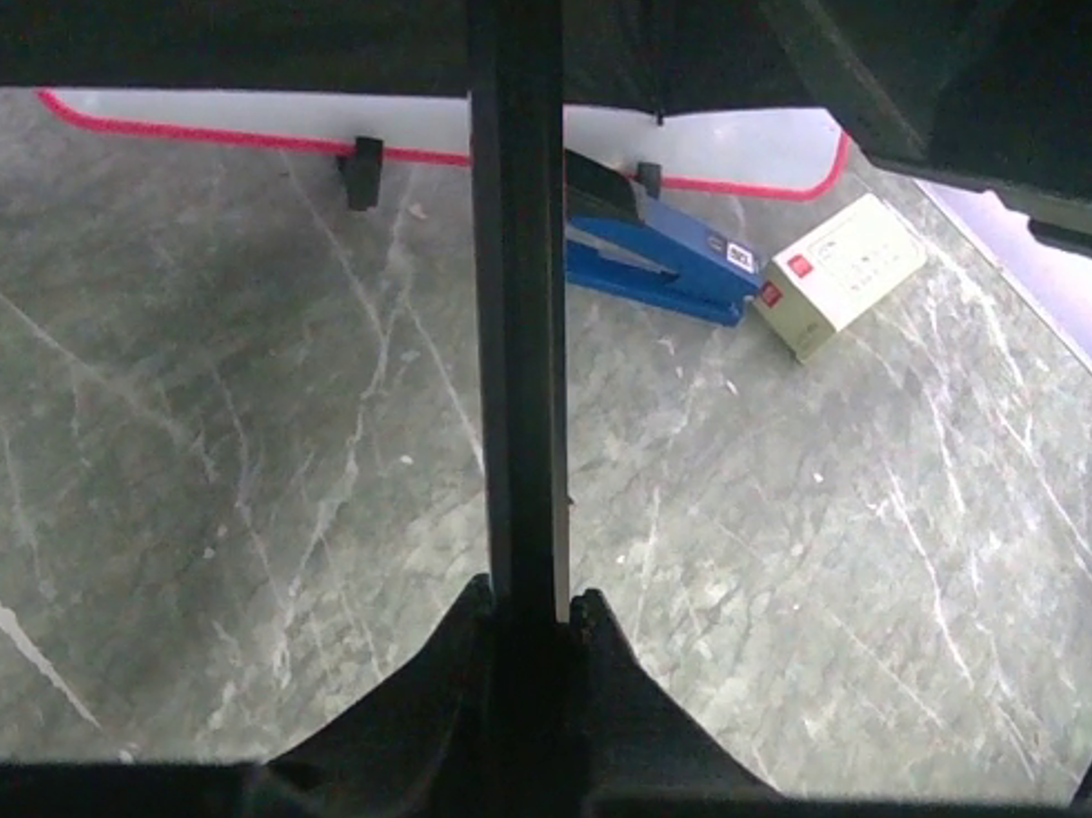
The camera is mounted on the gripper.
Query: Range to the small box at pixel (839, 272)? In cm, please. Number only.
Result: 54.3
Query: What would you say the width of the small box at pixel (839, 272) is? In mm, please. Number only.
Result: 55
